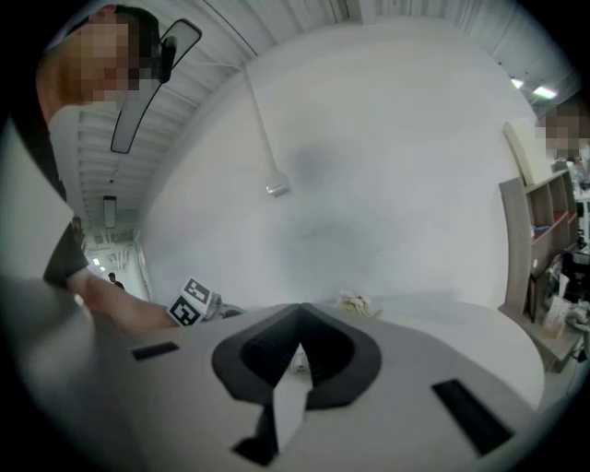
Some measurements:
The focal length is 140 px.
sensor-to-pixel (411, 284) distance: 459 millimetres.
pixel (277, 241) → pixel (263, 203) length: 205 millimetres.
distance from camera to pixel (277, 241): 669 millimetres.
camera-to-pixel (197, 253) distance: 947 millimetres.
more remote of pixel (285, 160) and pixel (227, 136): Pixel (227, 136).
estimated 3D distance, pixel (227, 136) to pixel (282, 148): 480 millimetres.
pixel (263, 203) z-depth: 685 millimetres.
